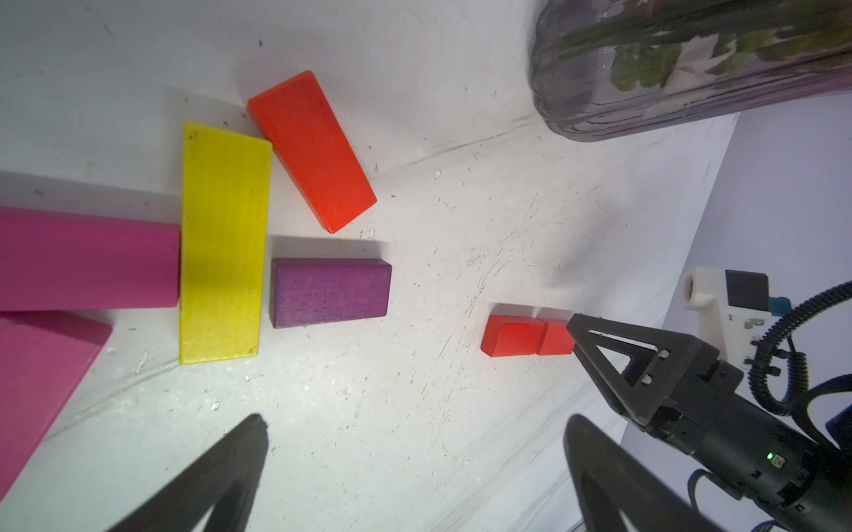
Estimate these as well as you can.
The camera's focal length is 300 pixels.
What's the minimum gripper opening that fits around the purple block at (x=324, y=291)?
3.0 cm.

Give me the range from the camera to the purple block at (x=324, y=291).
14.7 cm.

How big is the long yellow block at (x=226, y=159) along its longest side?
8.8 cm.

What size is the purple block at (x=324, y=291) along its longest edge?
5.7 cm.

gripper aperture needed for the red-orange block at (x=291, y=111)?
2.8 cm.

